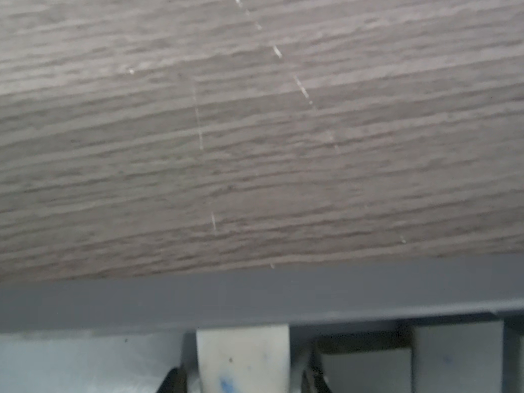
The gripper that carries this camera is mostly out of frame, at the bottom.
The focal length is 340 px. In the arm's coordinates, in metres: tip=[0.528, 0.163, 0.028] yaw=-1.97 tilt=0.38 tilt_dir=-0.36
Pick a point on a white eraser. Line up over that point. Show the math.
White eraser: at (244, 388)
Going straight down, the gripper lands at: (253, 384)
Offset right in the picture ≈ -0.002 m
Offset up in the picture ≈ 0.008 m
Picture right, in the arm's axes = (cos(yaw), sin(yaw)) = (cos(-1.97), sin(-1.97)) = (-0.389, -0.921)
Picture up, in the arm's axes = (-sin(yaw), cos(yaw)) = (0.921, -0.389)
Move = offset right * picture right + offset up * picture up = -0.002 * (-0.389, -0.921) + 0.008 * (0.921, -0.389) = (0.008, -0.001) m
Target = tip + move = (0.528, 0.163) + (0.008, -0.001) = (0.536, 0.162) m
Length of the move = sqrt(0.008^2 + (-0.001)^2) = 0.008 m
Already lined up (within 0.02 m)? 0.008 < 0.02, so yes
